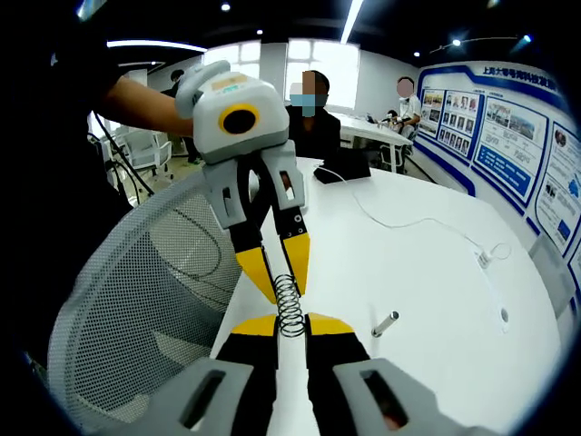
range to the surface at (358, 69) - 312.5 centimetres
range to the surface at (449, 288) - 27.7 centimetres
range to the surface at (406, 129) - 209.9 centimetres
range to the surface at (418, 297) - 26.9 centimetres
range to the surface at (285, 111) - 12.7 centimetres
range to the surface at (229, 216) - 14.8 centimetres
